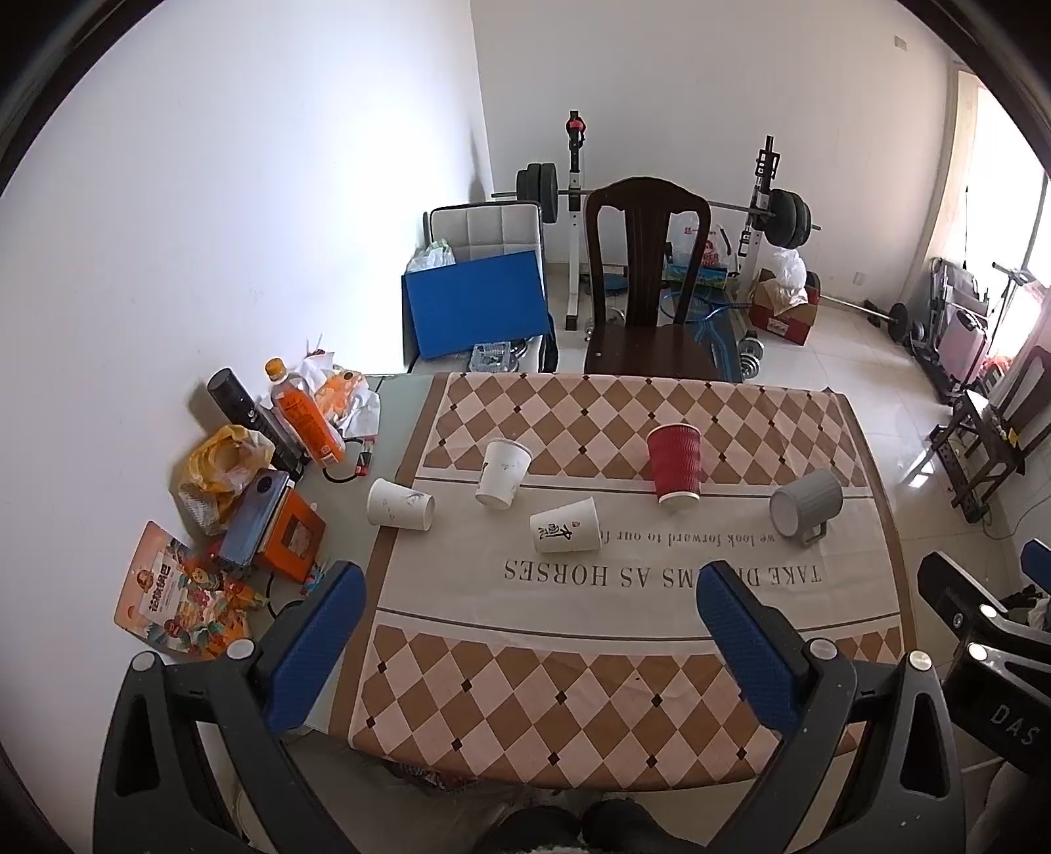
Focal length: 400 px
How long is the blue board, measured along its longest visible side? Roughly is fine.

0.4 meters

